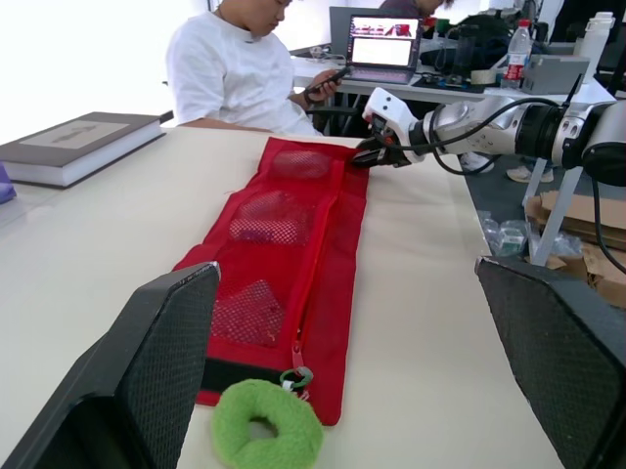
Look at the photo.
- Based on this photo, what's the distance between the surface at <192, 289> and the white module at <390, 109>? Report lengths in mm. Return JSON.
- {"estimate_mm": 480}
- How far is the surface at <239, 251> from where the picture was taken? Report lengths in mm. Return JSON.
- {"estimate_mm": 396}
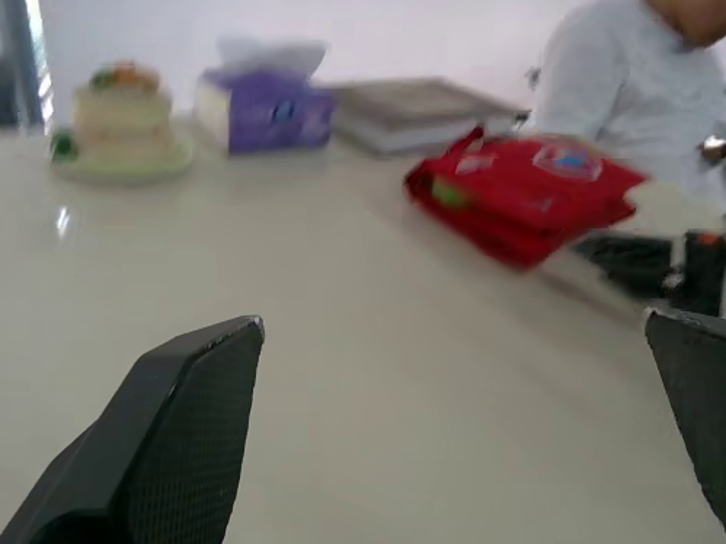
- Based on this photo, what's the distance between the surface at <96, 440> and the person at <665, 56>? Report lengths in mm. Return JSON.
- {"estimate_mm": 1176}
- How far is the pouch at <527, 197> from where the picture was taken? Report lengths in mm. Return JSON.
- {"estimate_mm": 472}
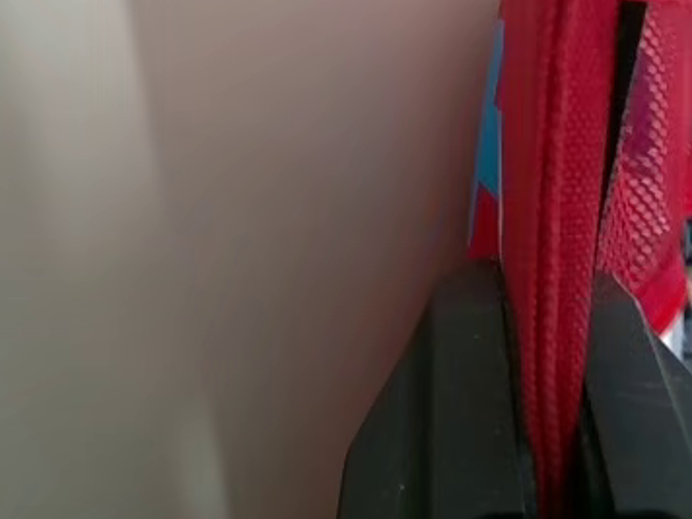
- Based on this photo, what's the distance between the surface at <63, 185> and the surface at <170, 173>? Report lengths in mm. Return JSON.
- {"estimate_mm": 11}
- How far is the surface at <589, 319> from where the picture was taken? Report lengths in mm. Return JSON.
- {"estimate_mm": 65}
